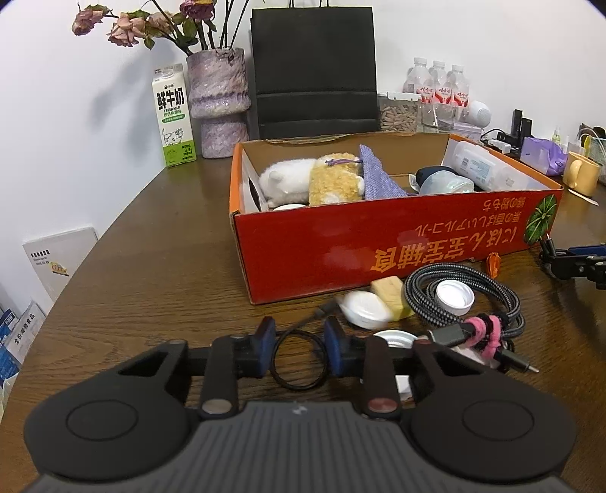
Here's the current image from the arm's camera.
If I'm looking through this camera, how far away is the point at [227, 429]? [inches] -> 2.0
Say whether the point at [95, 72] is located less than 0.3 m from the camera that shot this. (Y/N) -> N
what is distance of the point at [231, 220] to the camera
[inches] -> 6.2
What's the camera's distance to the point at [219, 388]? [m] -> 0.067
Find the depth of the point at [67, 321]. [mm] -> 184
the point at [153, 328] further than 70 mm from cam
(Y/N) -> Y
